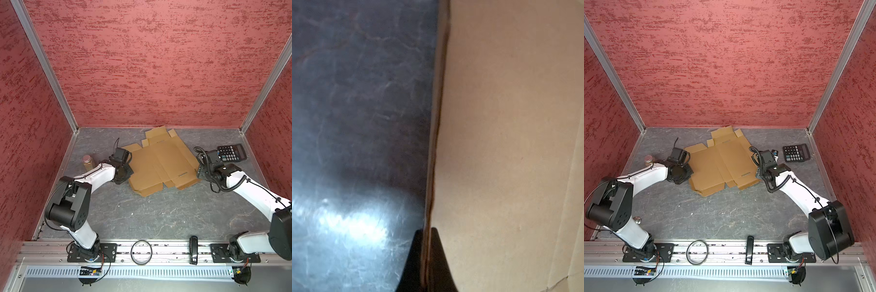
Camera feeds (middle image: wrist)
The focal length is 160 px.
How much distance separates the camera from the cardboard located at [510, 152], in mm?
~142 millimetres
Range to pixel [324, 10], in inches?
~3.3 inches
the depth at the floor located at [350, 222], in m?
~0.110 metres
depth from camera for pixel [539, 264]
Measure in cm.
~18.3 centimetres
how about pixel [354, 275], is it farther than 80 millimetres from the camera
yes
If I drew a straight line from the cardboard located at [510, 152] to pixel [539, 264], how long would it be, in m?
~0.129 metres
